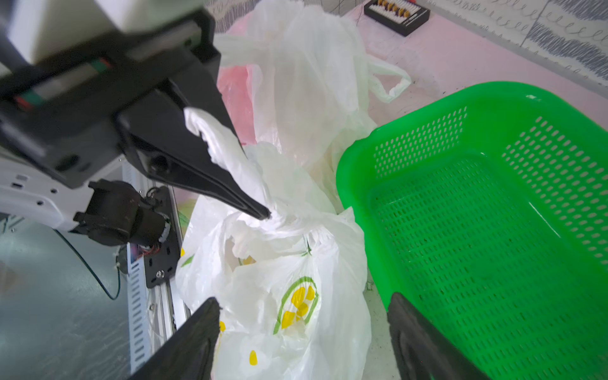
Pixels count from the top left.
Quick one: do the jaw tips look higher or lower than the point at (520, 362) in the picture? higher
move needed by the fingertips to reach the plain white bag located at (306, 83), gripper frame 3 mm right, 78 mm up, 176 mm forward
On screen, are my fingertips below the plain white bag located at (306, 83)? yes
